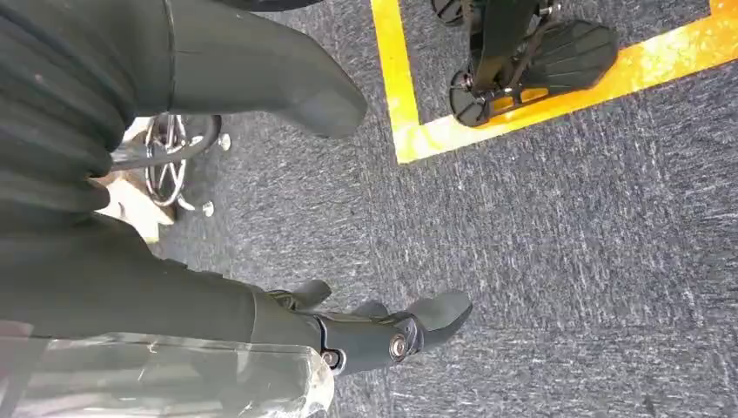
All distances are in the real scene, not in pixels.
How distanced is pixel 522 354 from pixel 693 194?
0.294 meters

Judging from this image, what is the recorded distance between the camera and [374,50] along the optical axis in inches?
27.56

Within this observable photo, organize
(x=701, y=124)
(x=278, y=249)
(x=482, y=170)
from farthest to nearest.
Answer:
(x=278, y=249) > (x=482, y=170) > (x=701, y=124)

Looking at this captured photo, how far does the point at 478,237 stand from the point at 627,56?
11.85 inches

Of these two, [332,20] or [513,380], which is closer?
[513,380]

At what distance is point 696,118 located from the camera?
1.384ft

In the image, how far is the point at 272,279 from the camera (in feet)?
2.924

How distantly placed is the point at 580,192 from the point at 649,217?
0.081m

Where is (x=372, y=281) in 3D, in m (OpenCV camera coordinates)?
(0.006, 0.131, 0.710)

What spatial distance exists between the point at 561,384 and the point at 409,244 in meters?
0.302

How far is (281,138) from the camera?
86.2 centimetres

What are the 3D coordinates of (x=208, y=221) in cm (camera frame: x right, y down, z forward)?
(-44.7, 2.7, 104.7)

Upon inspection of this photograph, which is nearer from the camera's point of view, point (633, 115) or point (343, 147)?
point (633, 115)

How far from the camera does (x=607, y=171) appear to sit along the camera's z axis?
1.558 ft

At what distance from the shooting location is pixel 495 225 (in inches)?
22.22

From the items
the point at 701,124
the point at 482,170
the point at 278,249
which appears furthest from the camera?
the point at 278,249

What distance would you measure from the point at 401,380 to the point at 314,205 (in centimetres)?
38.2

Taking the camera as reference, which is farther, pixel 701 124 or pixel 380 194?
pixel 380 194

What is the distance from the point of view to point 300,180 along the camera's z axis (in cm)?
82.7

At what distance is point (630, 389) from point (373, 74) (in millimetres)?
621

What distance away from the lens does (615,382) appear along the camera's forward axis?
472mm

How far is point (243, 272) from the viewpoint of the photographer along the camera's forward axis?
0.960 m

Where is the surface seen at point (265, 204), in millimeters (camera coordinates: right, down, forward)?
(-246, -19, 900)
